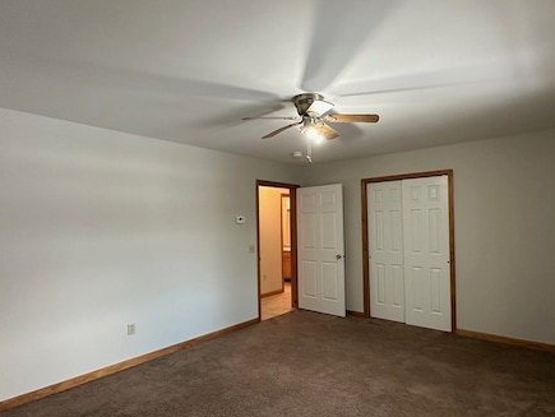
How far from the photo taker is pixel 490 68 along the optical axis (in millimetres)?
2028

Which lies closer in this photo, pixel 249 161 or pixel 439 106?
pixel 439 106

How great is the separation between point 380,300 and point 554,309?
203 centimetres

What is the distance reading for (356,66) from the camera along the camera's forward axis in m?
2.03

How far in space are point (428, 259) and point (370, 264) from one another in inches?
33.5

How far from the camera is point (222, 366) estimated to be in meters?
3.38

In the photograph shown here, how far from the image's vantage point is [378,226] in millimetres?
4783

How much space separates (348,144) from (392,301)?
89.8 inches

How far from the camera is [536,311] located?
343 cm

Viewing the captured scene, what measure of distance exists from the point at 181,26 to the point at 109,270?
8.61 ft

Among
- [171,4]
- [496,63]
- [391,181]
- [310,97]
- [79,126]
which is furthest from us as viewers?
[391,181]

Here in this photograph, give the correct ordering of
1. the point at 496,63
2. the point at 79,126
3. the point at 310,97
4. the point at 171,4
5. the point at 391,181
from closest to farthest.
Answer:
the point at 171,4 < the point at 496,63 < the point at 310,97 < the point at 79,126 < the point at 391,181

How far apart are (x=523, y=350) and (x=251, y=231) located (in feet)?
11.7

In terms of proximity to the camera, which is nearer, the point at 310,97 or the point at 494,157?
the point at 310,97

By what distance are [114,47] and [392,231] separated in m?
3.88

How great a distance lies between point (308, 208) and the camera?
5424 millimetres

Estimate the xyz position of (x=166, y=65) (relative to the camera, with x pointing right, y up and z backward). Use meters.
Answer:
(-0.64, 0.84, -2.08)

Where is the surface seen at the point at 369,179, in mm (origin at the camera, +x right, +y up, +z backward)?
(1356, 421, -4843)

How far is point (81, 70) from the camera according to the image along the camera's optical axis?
7.17 feet

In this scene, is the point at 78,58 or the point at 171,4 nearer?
the point at 171,4

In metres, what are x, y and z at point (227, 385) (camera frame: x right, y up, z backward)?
(-0.42, -1.56, -2.96)

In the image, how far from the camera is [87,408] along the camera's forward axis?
272 centimetres

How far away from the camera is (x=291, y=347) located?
380 centimetres
